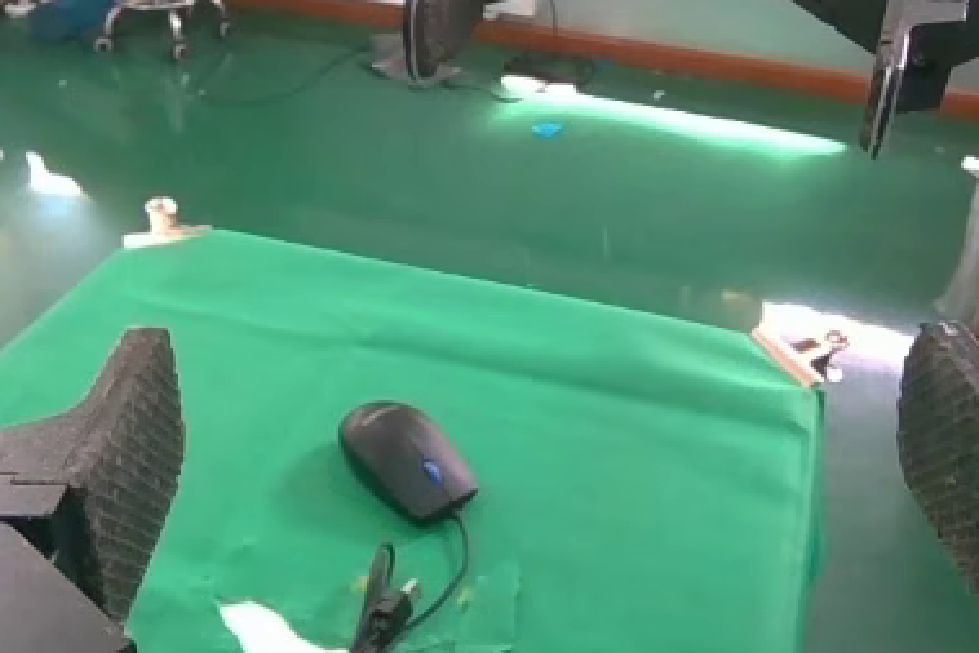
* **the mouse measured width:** 59 mm.
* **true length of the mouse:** 97 mm.
